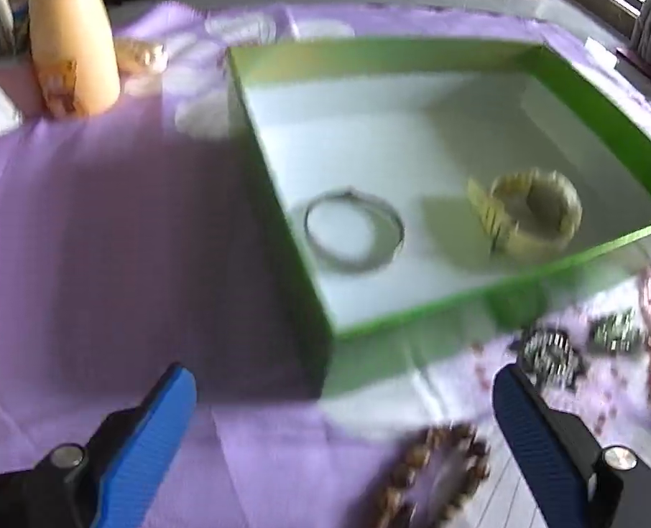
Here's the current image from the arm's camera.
What is the distance between the camera and the tan jar at pixel [70, 31]?
=> 25.6 centimeters
Which is closer to where the photo was taken from, the green box at pixel [522, 288] or pixel [108, 473]?
=> Pixel [108, 473]
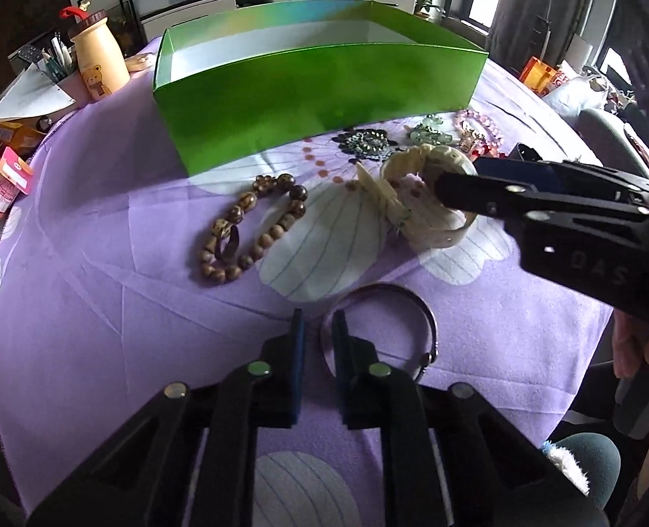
What is the distance between the camera and the tabletop at pixel [96, 277]?
=> 13.0 centimeters
Which is closer to where the photo was taken from, pixel [333, 163] or pixel [515, 135]?
=> Pixel [333, 163]
